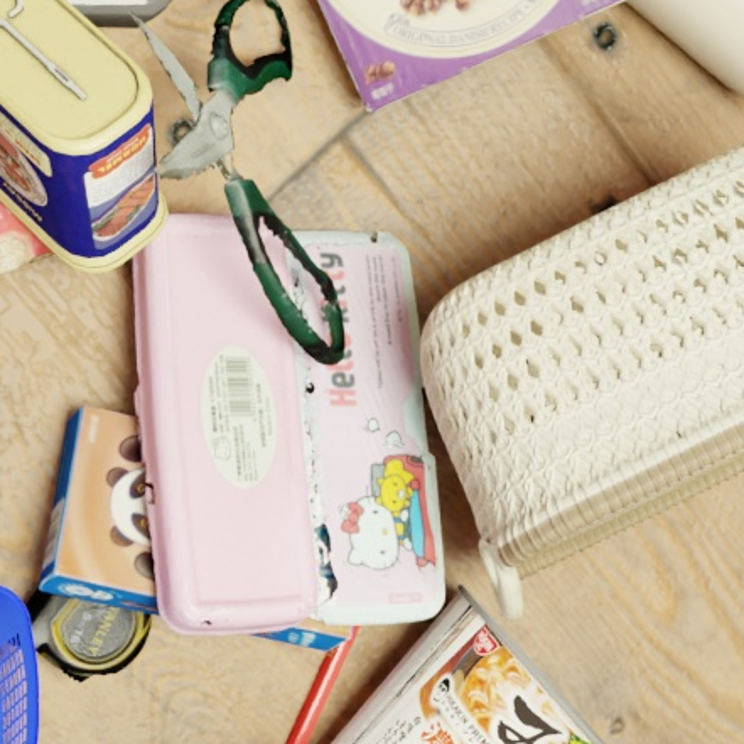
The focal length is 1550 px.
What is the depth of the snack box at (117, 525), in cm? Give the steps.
Endpoints: (40, 568), (348, 633)
Actual span: about 15.3 cm
Span in pixels = sqrt((348 - 40)^2 + (633 - 568)^2) = 315 px
Distance = focal length * actual span / span in pixels = 1550 * 15.3 / 315 = 75.3 cm
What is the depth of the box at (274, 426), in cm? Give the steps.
Endpoints: (227, 217), (227, 633)
Actual span: about 20.0 cm
Span in pixels = 633 - 217 = 416 px
Distance = focal length * actual span / span in pixels = 1550 * 20.0 / 416 = 74.5 cm
